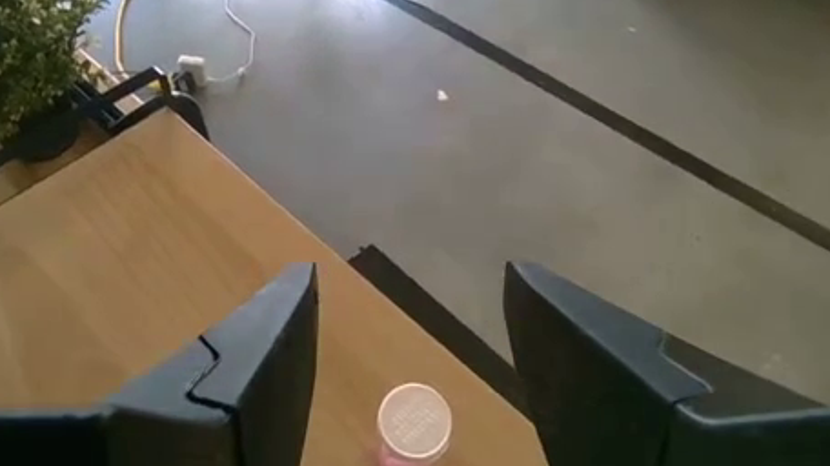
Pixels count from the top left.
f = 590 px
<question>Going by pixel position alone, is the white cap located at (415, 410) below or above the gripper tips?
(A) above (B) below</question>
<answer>B</answer>
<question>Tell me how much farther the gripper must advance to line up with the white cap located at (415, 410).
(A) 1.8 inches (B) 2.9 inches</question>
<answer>B</answer>
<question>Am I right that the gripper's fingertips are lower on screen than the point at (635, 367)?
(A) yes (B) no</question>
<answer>B</answer>
